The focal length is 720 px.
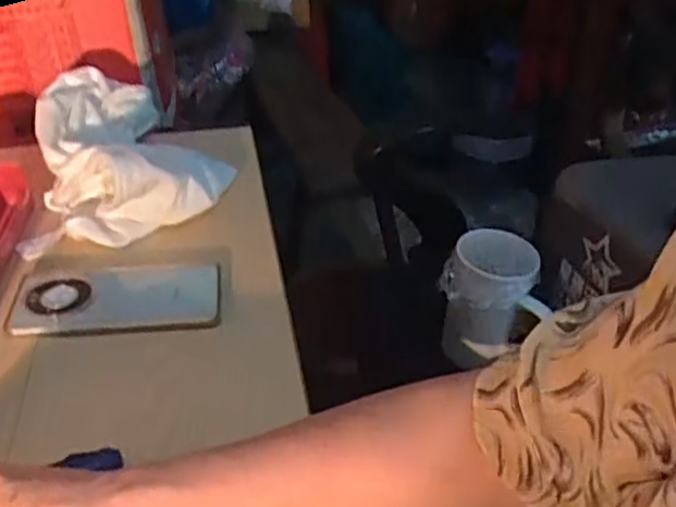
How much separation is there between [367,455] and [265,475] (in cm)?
5.5

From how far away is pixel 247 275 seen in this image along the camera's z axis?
595mm

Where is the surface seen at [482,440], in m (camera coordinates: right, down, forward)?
(0.077, 0.099, 0.388)

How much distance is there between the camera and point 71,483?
1.136 ft

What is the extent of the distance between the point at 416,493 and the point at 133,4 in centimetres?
68.4

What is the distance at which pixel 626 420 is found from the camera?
27.9 centimetres

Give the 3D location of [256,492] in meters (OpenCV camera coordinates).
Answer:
(-0.042, 0.123, 0.371)

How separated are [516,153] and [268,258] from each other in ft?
6.486

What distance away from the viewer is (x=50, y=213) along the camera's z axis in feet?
2.255

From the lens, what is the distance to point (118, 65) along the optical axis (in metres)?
0.887

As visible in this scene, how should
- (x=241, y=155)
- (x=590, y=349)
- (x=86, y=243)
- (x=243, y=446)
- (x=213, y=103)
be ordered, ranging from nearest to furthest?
1. (x=590, y=349)
2. (x=243, y=446)
3. (x=86, y=243)
4. (x=241, y=155)
5. (x=213, y=103)

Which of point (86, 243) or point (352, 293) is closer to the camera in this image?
point (86, 243)

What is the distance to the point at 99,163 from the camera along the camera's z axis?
63.9 centimetres

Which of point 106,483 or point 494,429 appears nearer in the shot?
point 106,483

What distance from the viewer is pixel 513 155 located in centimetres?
246.2

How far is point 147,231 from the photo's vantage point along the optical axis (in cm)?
64.5

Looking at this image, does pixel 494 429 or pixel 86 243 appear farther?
pixel 86 243

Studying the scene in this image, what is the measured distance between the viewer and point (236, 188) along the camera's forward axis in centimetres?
70.7

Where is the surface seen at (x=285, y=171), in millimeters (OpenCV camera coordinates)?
(-109, -171, 1502)

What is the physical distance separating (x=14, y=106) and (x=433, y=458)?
2.408 ft

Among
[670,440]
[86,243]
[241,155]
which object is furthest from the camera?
[241,155]

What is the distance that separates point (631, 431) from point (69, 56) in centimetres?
80.1

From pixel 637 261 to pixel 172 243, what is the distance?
42.6 centimetres
